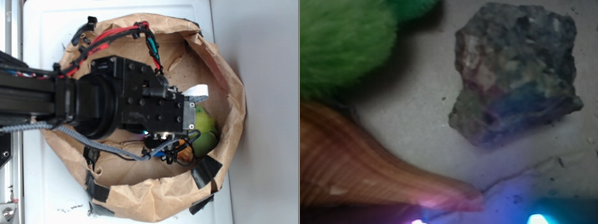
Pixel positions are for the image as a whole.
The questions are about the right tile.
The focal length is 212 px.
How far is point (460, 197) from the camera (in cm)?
6.5
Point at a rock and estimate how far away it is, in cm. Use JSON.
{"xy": [516, 71], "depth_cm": 3.7}
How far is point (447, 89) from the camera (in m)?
0.07
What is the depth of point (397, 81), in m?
0.07
